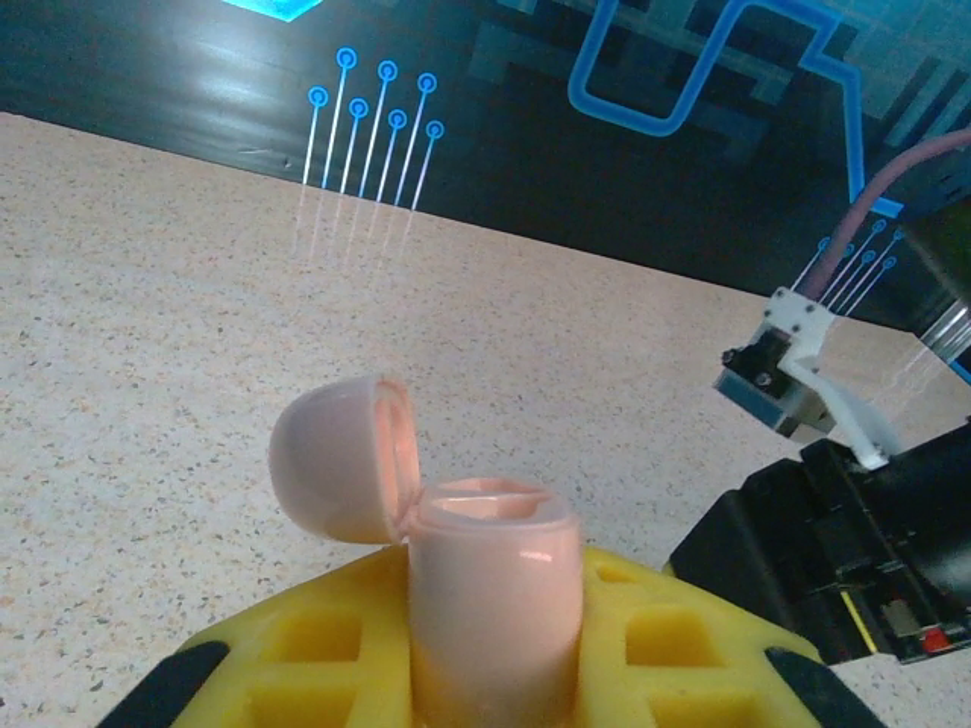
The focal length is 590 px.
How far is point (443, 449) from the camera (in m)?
0.373
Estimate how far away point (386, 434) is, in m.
0.068
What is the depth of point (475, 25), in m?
0.520
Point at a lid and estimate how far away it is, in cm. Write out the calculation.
Location: (345, 476)
Edge pixels: (336, 384), (352, 542)
Size in the image = sqrt((352 - 336)^2 + (542 - 384)^2) = 159 px
Physical size: about 1.8 cm
Distance = focal length * physical size / size in the image = 590 * 1.8 / 159 = 6.7 cm
